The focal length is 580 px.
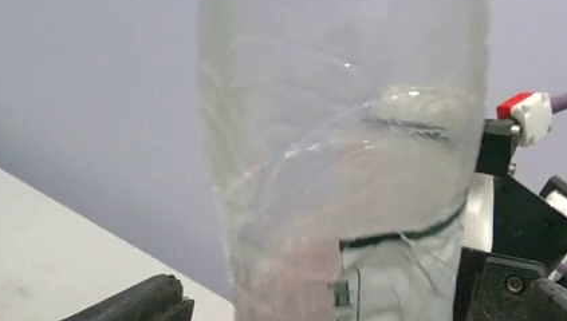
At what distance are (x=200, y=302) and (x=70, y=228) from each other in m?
0.19

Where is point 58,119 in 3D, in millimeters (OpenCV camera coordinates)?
(-303, -53, 860)

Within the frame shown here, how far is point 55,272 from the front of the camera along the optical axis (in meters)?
0.69

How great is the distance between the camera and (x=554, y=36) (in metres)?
0.71

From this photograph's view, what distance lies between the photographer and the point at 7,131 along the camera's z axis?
2.902 ft

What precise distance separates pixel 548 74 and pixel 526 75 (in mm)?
29

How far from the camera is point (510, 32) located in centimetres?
72.1

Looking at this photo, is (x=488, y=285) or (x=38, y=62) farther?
(x=38, y=62)

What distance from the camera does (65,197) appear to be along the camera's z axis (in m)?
0.88

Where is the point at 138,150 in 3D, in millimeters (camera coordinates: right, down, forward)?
(-193, -11, 839)

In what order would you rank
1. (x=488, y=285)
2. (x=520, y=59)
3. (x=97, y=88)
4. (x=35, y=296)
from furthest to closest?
(x=97, y=88) > (x=520, y=59) > (x=35, y=296) > (x=488, y=285)

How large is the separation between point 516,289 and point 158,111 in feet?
2.23

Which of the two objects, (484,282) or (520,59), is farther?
(520,59)

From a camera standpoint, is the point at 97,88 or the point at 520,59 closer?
the point at 520,59

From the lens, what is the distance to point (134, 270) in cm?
76.0

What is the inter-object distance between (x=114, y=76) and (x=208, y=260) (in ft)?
0.91

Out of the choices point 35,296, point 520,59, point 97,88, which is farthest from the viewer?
point 97,88

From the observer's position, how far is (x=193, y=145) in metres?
0.82

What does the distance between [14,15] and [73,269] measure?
1.178 ft

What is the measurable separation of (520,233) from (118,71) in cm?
67.8

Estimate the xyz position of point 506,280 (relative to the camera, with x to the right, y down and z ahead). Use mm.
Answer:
(80, 43, 196)

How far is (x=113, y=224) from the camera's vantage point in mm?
871

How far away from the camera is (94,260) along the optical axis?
0.75m
